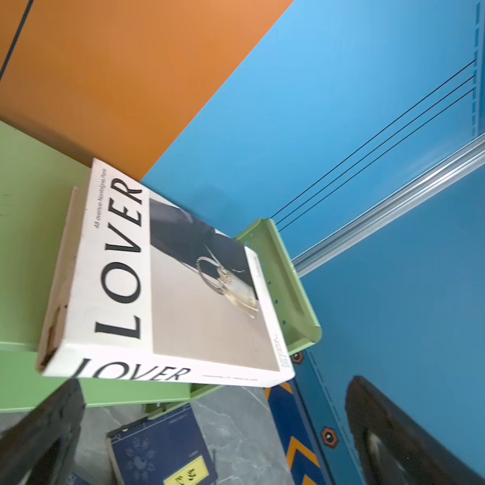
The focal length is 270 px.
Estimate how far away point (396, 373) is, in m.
0.651
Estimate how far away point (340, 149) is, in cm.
53.4
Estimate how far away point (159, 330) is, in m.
0.207
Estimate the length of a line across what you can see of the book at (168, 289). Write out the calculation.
True span ≈ 17.3 cm
Edges: (164, 381), (173, 204)
Span in the image = √((173 - 164)² + (381 - 204)²) = 177 px
